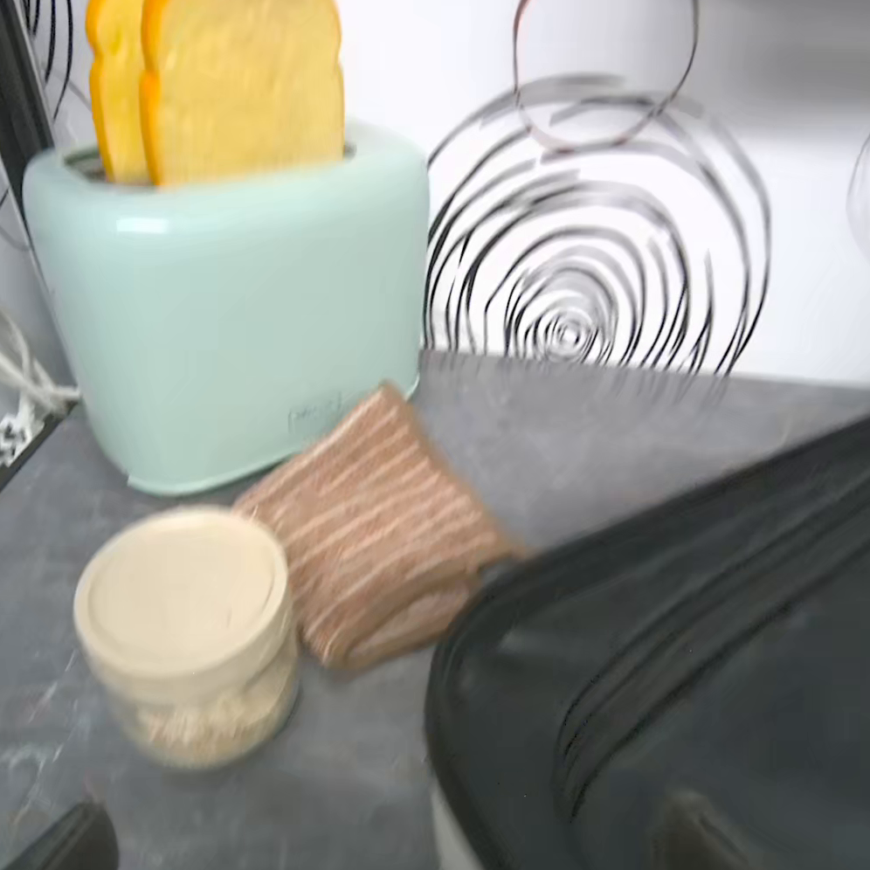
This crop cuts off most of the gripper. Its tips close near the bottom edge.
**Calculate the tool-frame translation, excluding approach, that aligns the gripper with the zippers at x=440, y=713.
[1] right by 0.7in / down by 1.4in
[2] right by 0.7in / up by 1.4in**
1

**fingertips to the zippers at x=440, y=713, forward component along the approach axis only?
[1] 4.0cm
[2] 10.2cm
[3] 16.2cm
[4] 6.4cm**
4

